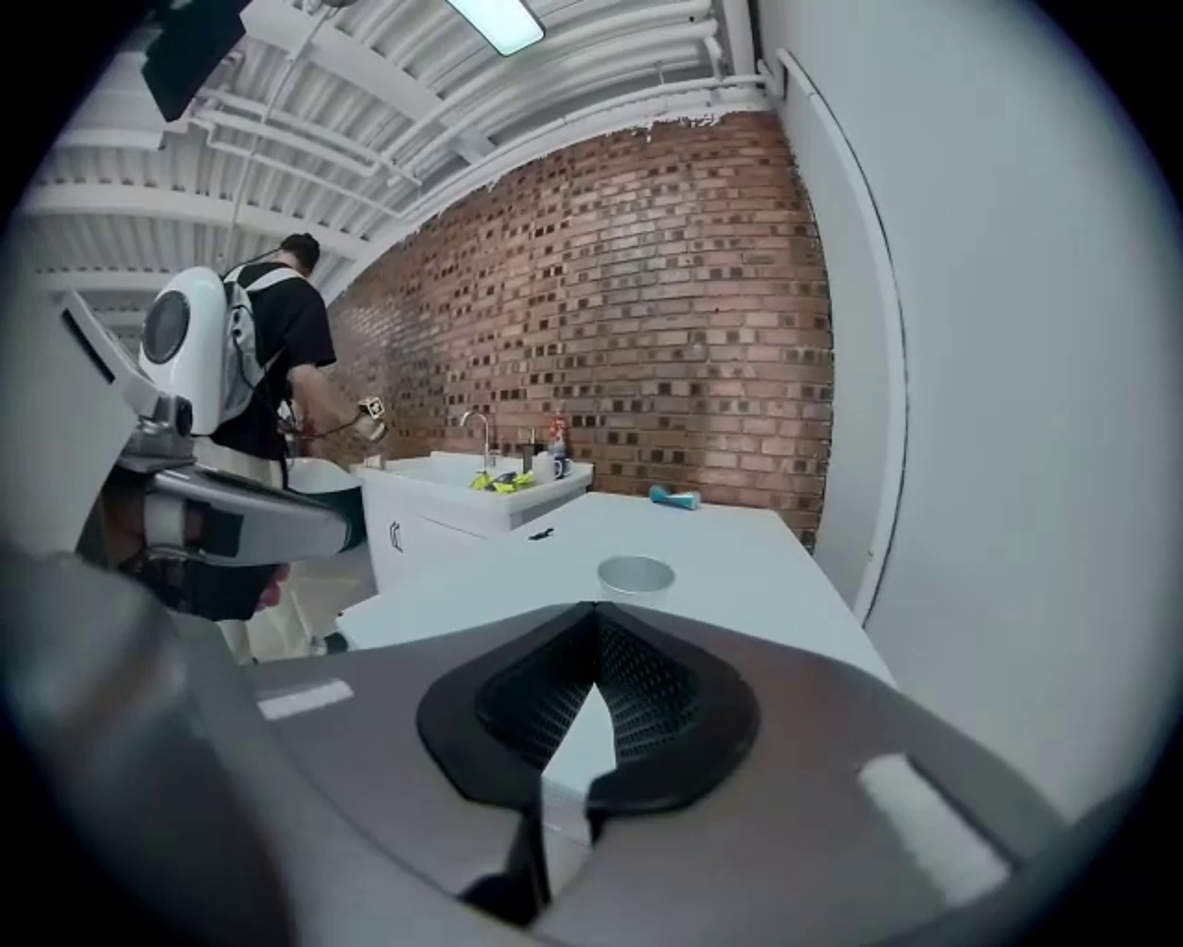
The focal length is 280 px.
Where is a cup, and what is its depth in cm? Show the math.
Location: (631, 579)
Opposite edges: (598, 575), (672, 585)
Size in pixels = √((672 - 598)² + (585 - 575)²) = 75 px
Actual size ≈ 7.0 cm
Depth = focal length × actual size / size in pixels = 280 × 7.0 / 75 = 26.1 cm
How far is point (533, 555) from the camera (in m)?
0.461
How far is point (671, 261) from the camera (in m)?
0.869
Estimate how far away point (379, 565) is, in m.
1.121
